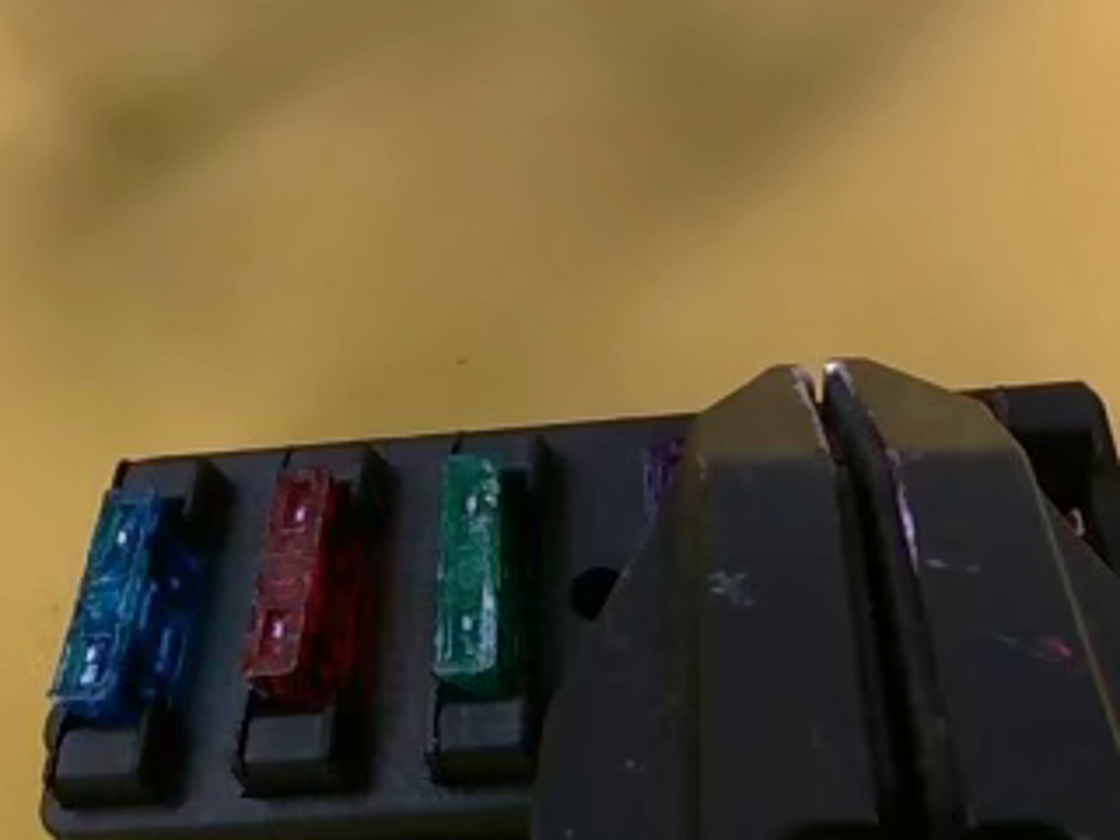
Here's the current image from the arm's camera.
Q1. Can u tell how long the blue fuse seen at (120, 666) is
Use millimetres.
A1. 20 millimeters

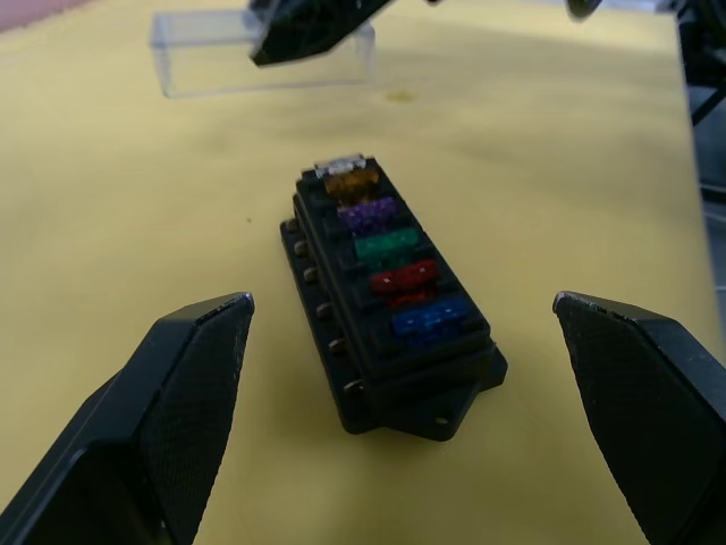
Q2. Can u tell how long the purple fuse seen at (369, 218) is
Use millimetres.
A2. 18 millimeters

